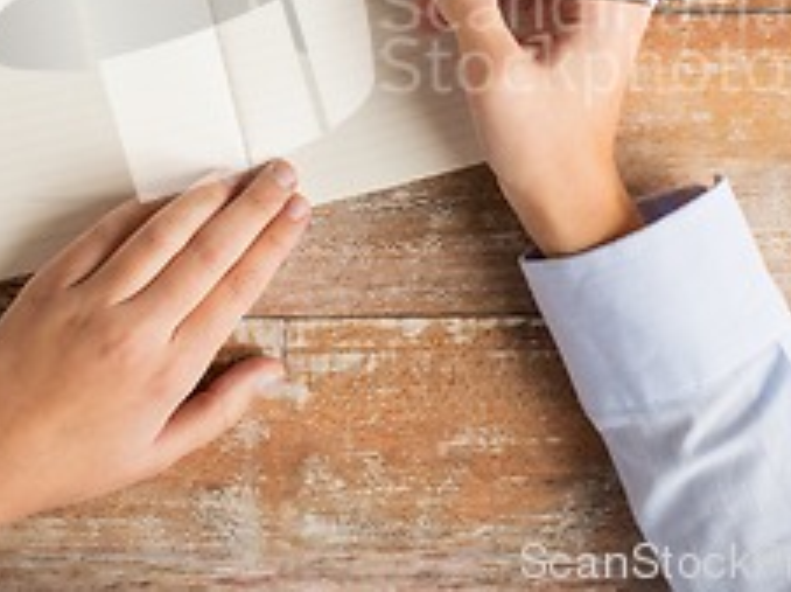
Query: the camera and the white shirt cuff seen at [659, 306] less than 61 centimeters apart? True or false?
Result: False.
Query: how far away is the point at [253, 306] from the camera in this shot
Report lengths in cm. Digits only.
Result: 108.3
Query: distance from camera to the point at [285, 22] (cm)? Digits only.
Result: 107.3
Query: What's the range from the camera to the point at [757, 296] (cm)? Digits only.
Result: 105.4
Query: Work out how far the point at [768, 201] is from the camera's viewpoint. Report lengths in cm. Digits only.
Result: 108.1
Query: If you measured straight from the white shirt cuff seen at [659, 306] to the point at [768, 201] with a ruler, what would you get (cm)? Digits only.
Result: 7.0
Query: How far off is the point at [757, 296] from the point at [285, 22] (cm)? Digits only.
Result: 21.5
